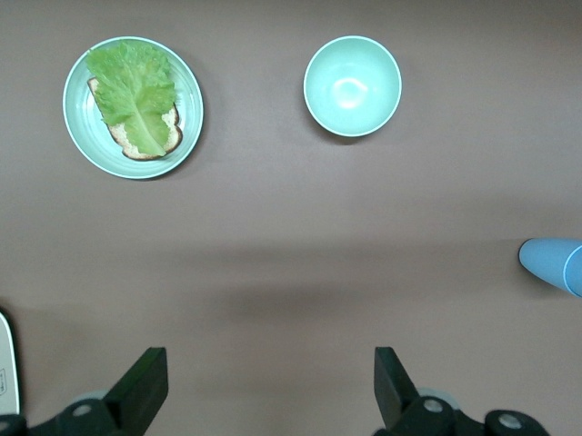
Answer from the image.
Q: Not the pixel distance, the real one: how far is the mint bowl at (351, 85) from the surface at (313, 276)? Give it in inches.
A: 11.8
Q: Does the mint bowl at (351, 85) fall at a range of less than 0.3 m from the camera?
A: No.
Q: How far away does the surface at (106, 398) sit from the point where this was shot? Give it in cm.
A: 11.5
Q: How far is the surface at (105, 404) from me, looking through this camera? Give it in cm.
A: 11.1
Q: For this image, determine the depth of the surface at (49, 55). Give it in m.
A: 0.518
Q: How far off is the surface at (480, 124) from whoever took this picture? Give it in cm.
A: 54.6
